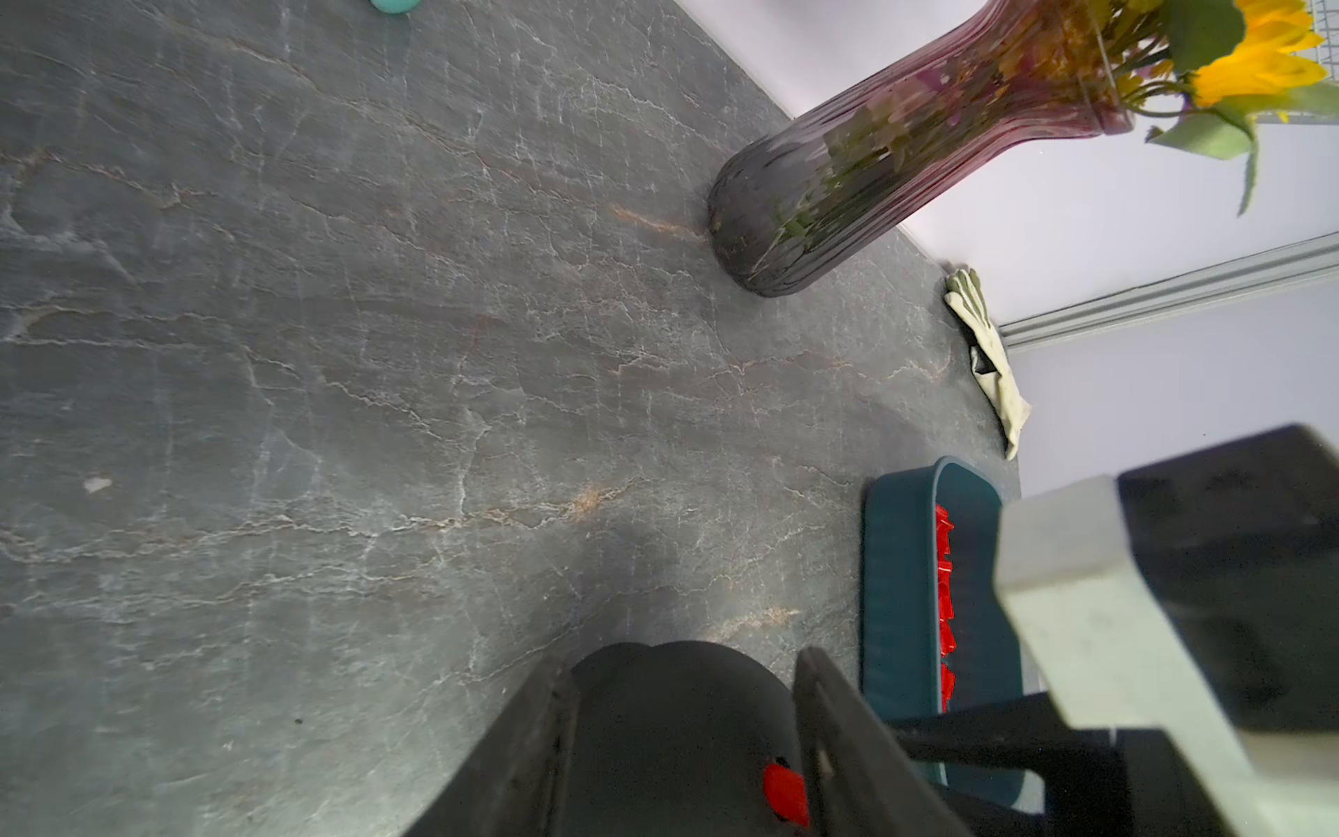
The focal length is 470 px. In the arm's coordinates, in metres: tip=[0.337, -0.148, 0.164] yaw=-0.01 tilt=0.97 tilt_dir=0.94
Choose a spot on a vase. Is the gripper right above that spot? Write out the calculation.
Vase: at (1011, 82)
Going straight down, the gripper lands at: (458, 610)
Error right in the image ≈ 0.162 m
Error up in the image ≈ 0.217 m
Image right, in the arm's axes = (cos(yaw), sin(yaw)) = (cos(-0.01), sin(-0.01)) = (1.000, -0.010)
Image up, in the arm's axes = (-sin(yaw), cos(yaw)) = (0.010, 1.000)
Move = error right * image right + error up * image up = 0.162 * (1.000, -0.010) + 0.217 * (0.010, 1.000) = (0.164, 0.215) m
Target = tip + move = (0.337, -0.148) + (0.164, 0.215) = (0.501, 0.067) m
Distance to move = sqrt(0.164^2 + 0.215^2) = 0.270 m
Lined up (within 0.02 m)? 0.270 >= 0.02, so no
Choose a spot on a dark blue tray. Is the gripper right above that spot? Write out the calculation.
Dark blue tray: at (899, 591)
Going straight down, the gripper lands at: (458, 610)
Error right in the image ≈ 0.304 m
Error up in the image ≈ -0.006 m, after correcting for the viewing angle (in raw pixels, the point is above the landing spot)
Image right, in the arm's axes = (cos(yaw), sin(yaw)) = (cos(-0.01), sin(-0.01)) = (1.000, -0.010)
Image up, in the arm's axes = (-sin(yaw), cos(yaw)) = (0.010, 1.000)
Move = error right * image right + error up * image up = 0.304 * (1.000, -0.010) + (-0.006) * (0.010, 1.000) = (0.304, -0.009) m
Target = tip + move = (0.337, -0.148) + (0.304, -0.009) = (0.641, -0.157) m
Distance to move = sqrt(0.304^2 + (-0.009)^2) = 0.304 m
Lined up (within 0.02 m)? 0.304 >= 0.02, so no
